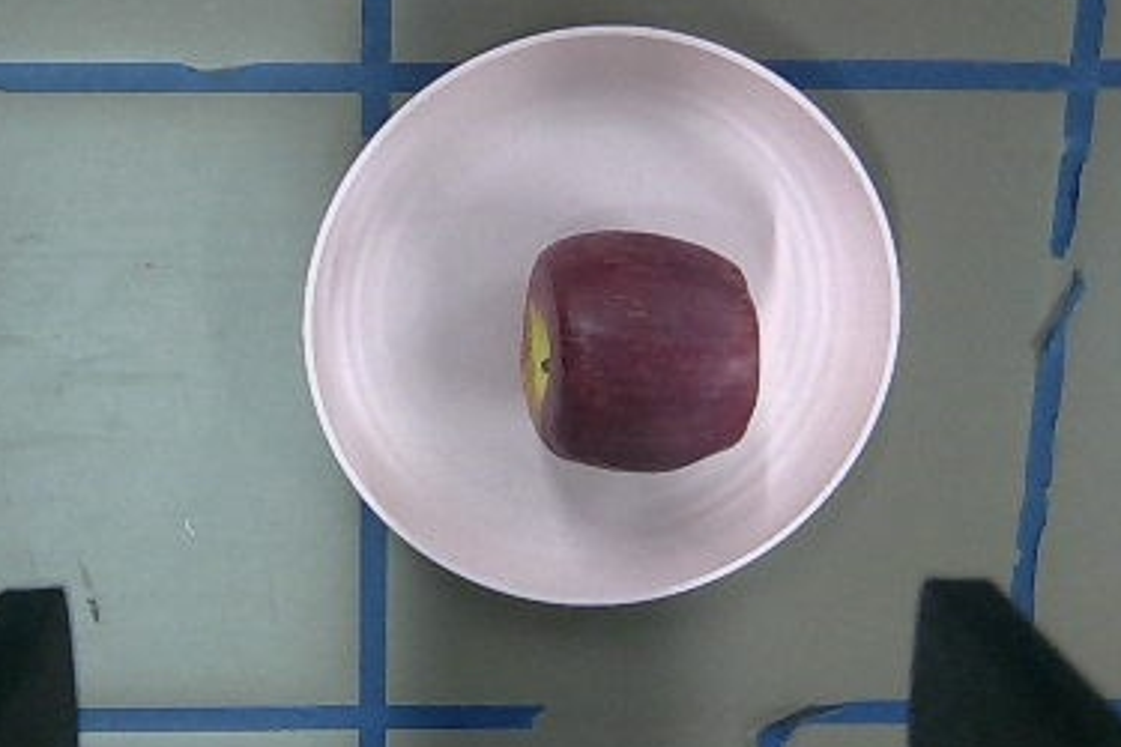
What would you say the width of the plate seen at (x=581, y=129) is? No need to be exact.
20 centimeters.
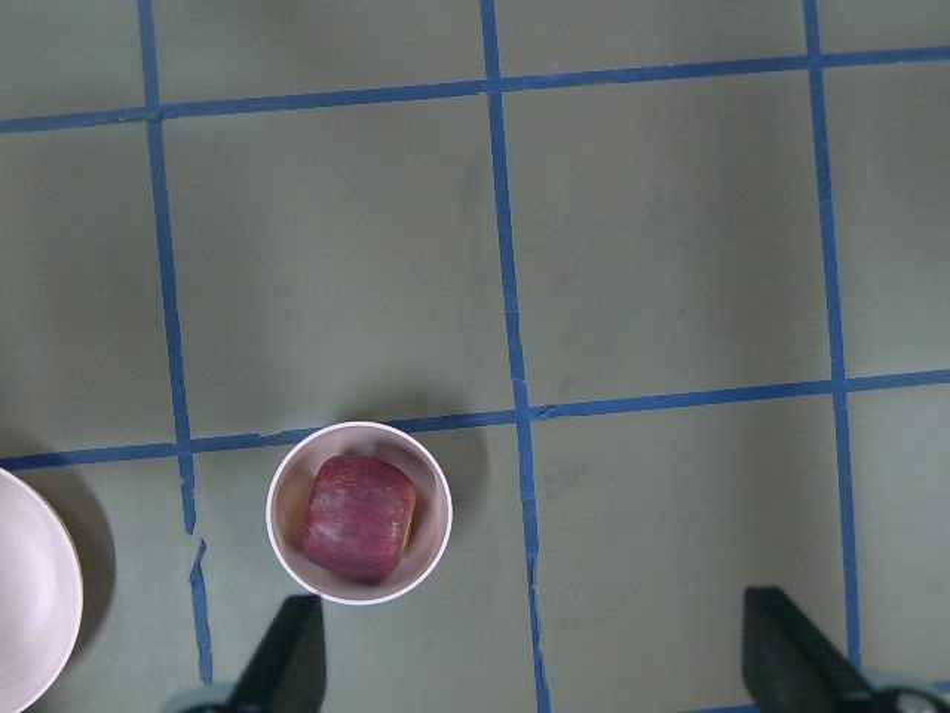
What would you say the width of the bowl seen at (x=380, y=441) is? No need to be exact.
12 centimeters.
